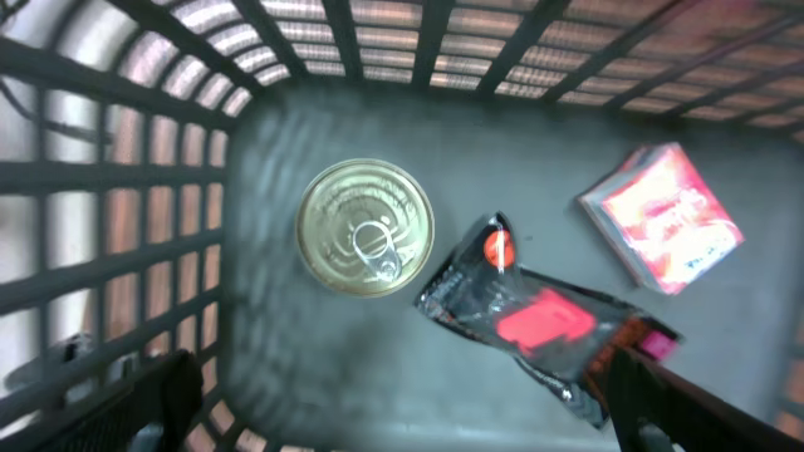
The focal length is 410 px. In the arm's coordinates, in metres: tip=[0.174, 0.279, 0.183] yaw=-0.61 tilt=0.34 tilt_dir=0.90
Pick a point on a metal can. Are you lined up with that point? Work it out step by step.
Metal can: pixel (364, 217)
Where the gripper would land: (396, 260)
Gap right in the picture ≈ -0.017 m
Gap up in the picture ≈ 0.023 m
Picture right, in the arm's axes = (cos(yaw), sin(yaw)) = (cos(-0.61), sin(-0.61)) = (0.820, -0.573)
Picture up, in the arm's axes = (-sin(yaw), cos(yaw)) = (0.573, 0.820)
Move = gap right · picture right + gap up · picture up = -0.017 · (0.820, -0.573) + 0.023 · (0.573, 0.820) = (-0.001, 0.029) m
New position = tip + move = (0.174, 0.279) + (-0.001, 0.029) = (0.173, 0.308) m
Distance to move = √((-0.001)² + 0.029²) = 0.029 m
Lined up (within 0.02 m)? 0.029 ≥ 0.02, so no
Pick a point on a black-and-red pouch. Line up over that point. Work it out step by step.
Black-and-red pouch: pixel (559, 324)
Where the gripper would land: (396, 260)
Gap right in the picture ≈ 0.099 m
Gap up in the picture ≈ -0.042 m
Picture right, in the arm's axes = (cos(yaw), sin(yaw)) = (cos(-0.61), sin(-0.61)) = (0.820, -0.573)
Picture up, in the arm's axes = (-sin(yaw), cos(yaw)) = (0.573, 0.820)
Move = gap right · picture right + gap up · picture up = 0.099 · (0.820, -0.573) + (-0.042) · (0.573, 0.820) = (0.057, -0.091) m
New position = tip + move = (0.174, 0.279) + (0.057, -0.091) = (0.231, 0.188) m
Distance to move = √(0.057² + (-0.091)²) = 0.107 m
Already lined up (within 0.02 m)? 0.107 ≥ 0.02, so no
